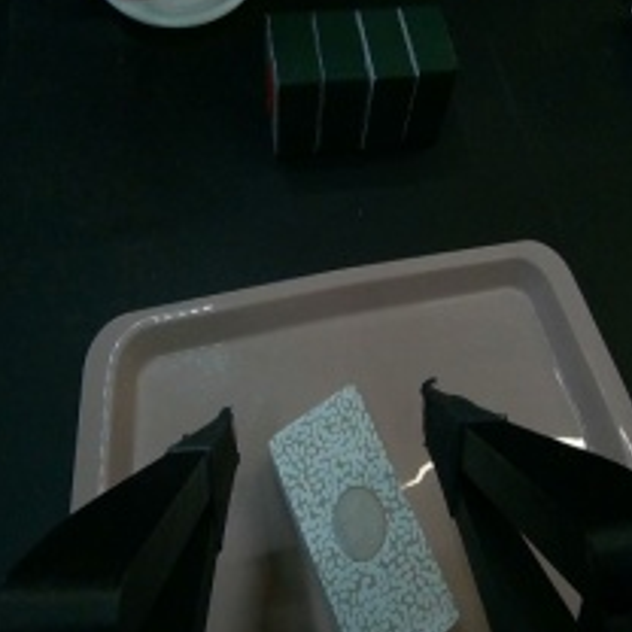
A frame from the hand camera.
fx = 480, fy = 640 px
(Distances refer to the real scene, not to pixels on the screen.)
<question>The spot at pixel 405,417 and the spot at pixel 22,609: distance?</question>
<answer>~6.2 inches</answer>
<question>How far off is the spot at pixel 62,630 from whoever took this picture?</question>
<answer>~2.6 inches</answer>
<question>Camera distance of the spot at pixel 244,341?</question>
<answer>~8.3 inches</answer>
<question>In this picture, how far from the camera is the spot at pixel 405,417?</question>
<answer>~8.0 inches</answer>
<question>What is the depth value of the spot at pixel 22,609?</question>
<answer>~2.7 inches</answer>
